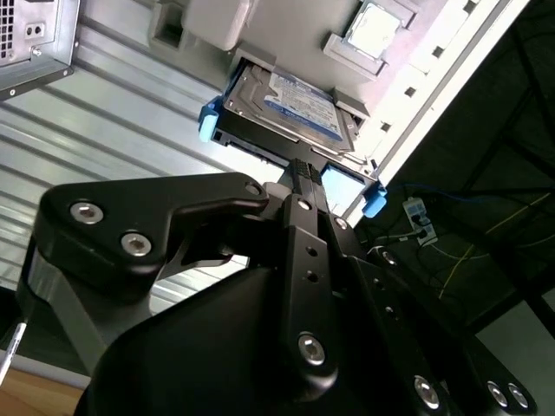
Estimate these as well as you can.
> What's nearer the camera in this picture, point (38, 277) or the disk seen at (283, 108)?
Point (38, 277).
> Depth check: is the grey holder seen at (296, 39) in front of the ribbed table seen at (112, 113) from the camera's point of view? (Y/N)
Y.
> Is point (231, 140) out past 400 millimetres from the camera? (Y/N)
N.
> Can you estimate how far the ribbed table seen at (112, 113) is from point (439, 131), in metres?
1.12 metres.
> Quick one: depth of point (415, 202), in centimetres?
133 centimetres.
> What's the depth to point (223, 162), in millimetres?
379 millimetres.
